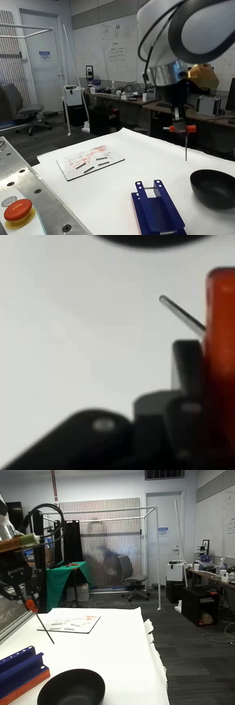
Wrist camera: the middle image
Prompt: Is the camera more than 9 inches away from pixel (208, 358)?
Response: nope

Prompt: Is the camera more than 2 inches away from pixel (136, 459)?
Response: yep

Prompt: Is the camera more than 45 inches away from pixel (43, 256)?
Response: nope

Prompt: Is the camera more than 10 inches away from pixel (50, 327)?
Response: yep

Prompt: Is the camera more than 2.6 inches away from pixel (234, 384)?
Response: yep

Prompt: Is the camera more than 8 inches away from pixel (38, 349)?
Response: yep

